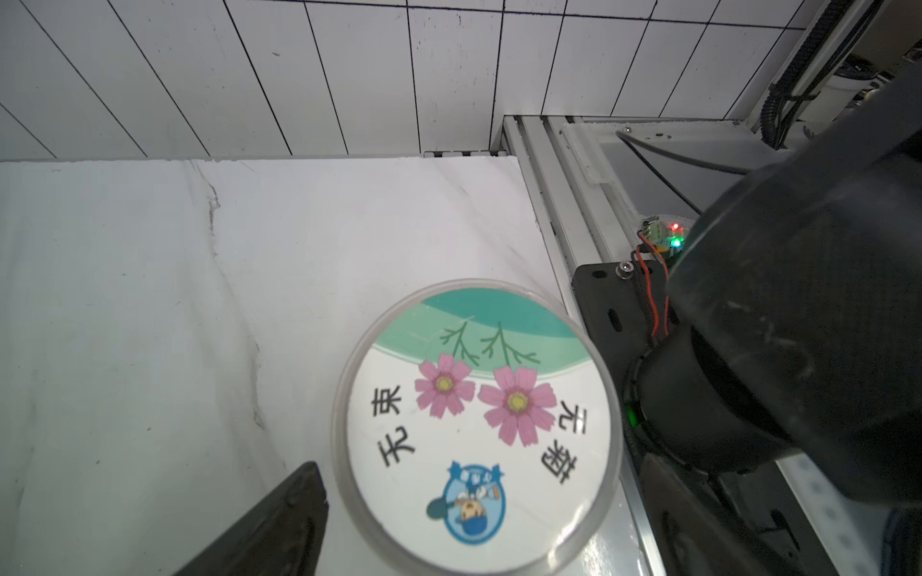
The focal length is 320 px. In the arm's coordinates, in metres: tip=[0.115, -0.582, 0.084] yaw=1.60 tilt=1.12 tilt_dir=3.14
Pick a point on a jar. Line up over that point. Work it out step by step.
Jar: pixel (474, 423)
Going straight down, the gripper lands at: (477, 472)
Error right in the picture ≈ -0.002 m
Error up in the picture ≈ 0.008 m
Picture right, in the arm's axes = (cos(yaw), sin(yaw)) = (cos(1.60), sin(1.60)) = (-0.029, 1.000)
Picture up, in the arm's axes = (-sin(yaw), cos(yaw)) = (-1.000, -0.029)
Move = error right * picture right + error up * picture up = -0.002 * (-0.029, 1.000) + 0.008 * (-1.000, -0.029) = (-0.008, -0.002) m
Goal = tip + move = (0.115, -0.582) + (-0.008, -0.002) = (0.107, -0.584) m
Length of the move = sqrt((-0.008)^2 + (-0.002)^2) = 0.008 m
Lined up before the move (within 0.02 m)? 0.008 < 0.02, so yes
